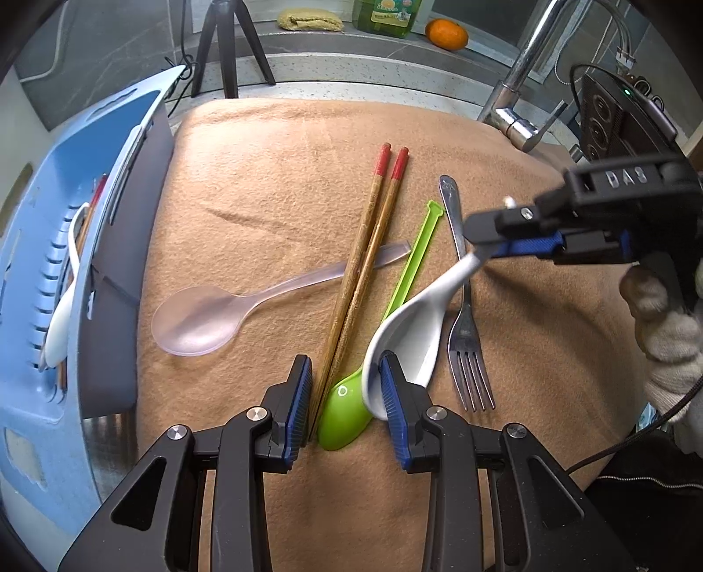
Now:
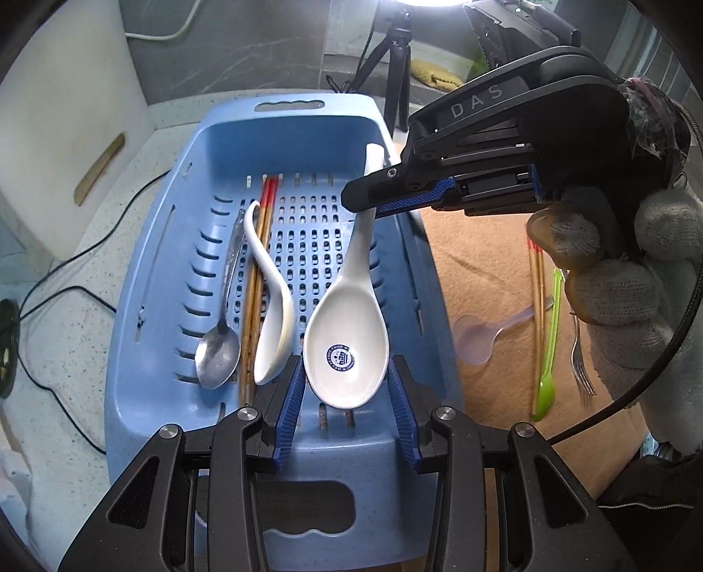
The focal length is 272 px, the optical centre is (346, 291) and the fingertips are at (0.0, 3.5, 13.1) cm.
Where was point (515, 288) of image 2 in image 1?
[320, 236]
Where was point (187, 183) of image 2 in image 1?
[34, 205]
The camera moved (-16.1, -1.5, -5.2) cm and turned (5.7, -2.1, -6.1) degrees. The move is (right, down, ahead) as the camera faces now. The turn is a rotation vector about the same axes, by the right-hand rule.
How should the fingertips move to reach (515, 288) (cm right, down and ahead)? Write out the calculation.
In image 1: (320, 236)
Lens distortion: too large to triangulate
Estimated depth ≈ 21.3 cm
Right of the camera ≈ 15.4 cm
Down from the camera ≈ -0.3 cm
Offset = (right, down, depth) - fingertips = (15.4, -0.3, 21.3) - (0.0, 3.5, 13.1) = (15.4, -3.8, 8.2) cm
Would closing now pinch that exact spot? no
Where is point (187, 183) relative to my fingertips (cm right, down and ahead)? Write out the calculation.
In image 1: (34, 205)
Lens distortion: too large to triangulate
Estimated depth ≈ 18.2 cm
Right of the camera ≈ -13.1 cm
Down from the camera ≈ -8.9 cm
Offset = (right, down, depth) - fingertips = (-13.1, -8.9, 18.2) - (0.0, 3.5, 13.1) = (-13.1, -12.4, 5.1) cm
Would closing now pinch that exact spot? no
